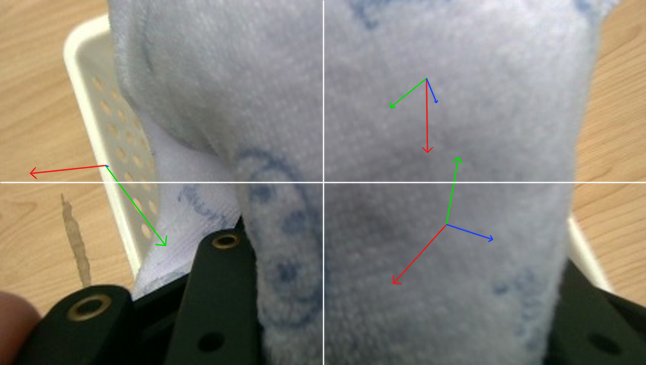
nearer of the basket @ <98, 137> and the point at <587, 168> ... The basket @ <98, 137>
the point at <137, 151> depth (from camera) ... 8.0in
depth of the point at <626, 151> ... 10.2in
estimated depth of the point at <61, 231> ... 9.5in
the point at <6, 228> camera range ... 9.5in
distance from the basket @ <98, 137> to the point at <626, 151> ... 14.4in
